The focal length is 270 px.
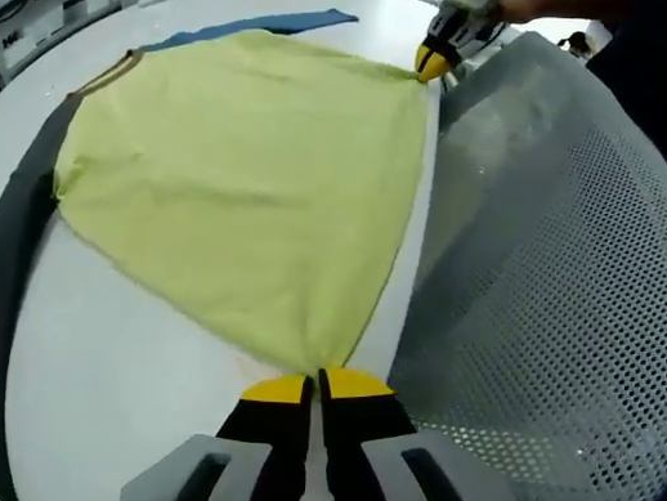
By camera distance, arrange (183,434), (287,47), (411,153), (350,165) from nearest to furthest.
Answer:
(183,434) < (350,165) < (411,153) < (287,47)

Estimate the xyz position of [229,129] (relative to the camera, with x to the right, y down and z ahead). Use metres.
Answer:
(-0.082, -0.097, 0.192)

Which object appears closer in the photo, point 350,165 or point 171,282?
point 171,282

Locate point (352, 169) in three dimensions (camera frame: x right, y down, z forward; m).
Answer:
(0.014, -0.059, 0.194)

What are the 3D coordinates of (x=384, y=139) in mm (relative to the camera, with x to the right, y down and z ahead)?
(44, -95, 219)

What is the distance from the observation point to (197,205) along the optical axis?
154 mm

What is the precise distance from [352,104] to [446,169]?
0.11 meters

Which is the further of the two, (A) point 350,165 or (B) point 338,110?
(B) point 338,110

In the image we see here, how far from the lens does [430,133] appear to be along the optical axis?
0.24 m

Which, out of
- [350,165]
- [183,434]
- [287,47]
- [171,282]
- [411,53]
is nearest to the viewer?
[183,434]

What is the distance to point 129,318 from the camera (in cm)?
11.4

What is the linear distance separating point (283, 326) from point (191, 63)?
31.4 cm

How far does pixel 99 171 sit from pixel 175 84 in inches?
5.14

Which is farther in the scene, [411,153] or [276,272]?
[411,153]

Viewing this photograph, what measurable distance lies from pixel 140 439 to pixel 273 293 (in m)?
0.11

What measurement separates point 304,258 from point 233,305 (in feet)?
0.15

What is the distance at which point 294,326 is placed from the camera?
0.435 feet

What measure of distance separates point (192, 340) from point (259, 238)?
68mm

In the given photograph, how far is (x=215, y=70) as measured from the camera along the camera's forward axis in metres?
0.23

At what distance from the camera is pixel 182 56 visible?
0.805ft

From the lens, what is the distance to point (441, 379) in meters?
0.12

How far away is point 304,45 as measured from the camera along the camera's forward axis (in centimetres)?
29.8

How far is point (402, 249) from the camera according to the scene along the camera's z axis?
0.560ft
